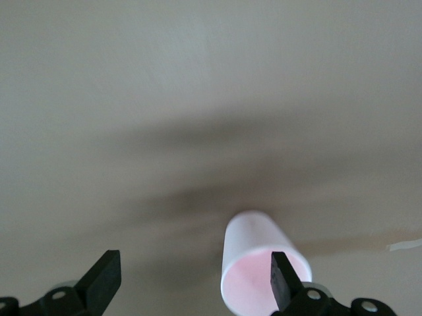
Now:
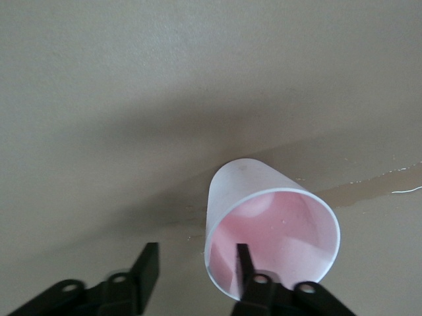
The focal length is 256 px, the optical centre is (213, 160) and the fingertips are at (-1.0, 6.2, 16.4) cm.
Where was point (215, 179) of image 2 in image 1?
[231, 225]
